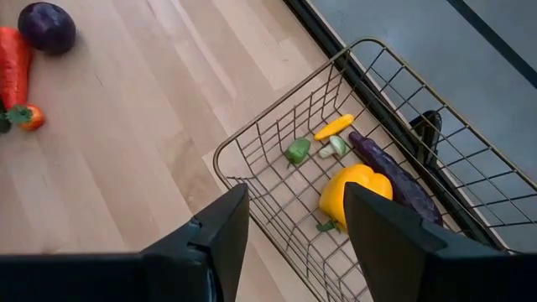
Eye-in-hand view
Q: Turned upside down, would this picture show the yellow pepper @ (336, 192) on the gripper's right?
A: yes
B: no
A: B
Q: Which border of the image, right or left, is nearer to the purple eggplant @ (394, 175)?
A: left
B: right
A: B
